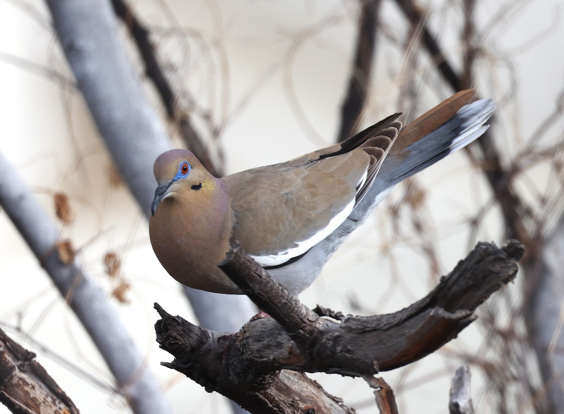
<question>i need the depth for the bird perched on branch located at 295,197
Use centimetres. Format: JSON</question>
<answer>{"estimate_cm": 59.0}</answer>
